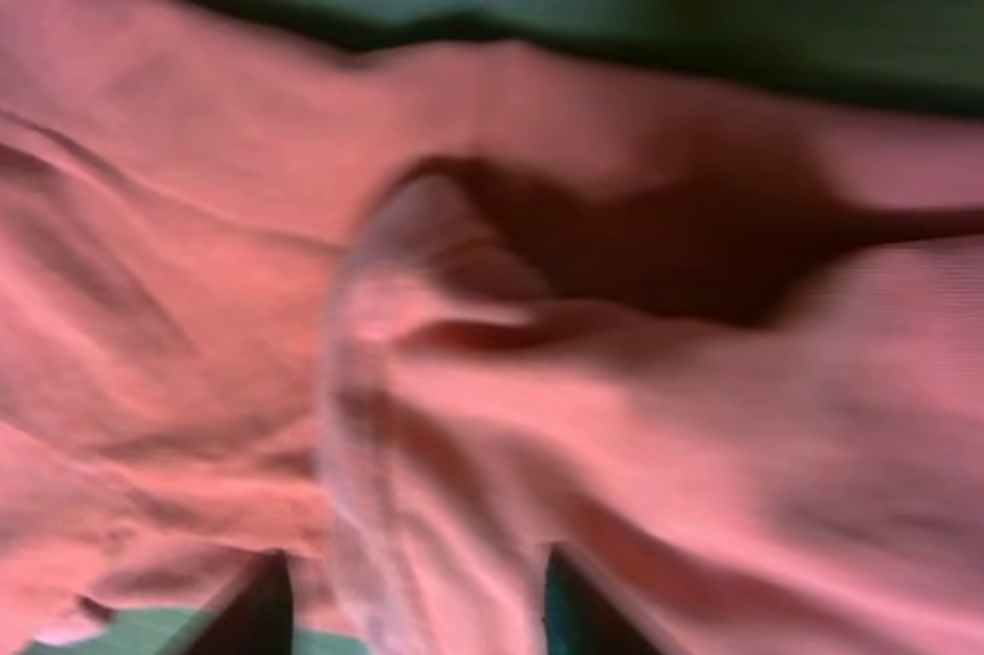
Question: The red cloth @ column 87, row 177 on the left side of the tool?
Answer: Yes

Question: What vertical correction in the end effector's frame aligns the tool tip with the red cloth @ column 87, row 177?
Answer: 0.044 meters up

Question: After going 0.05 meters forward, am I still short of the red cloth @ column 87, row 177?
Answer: Yes

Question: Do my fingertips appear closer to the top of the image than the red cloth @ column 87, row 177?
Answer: No

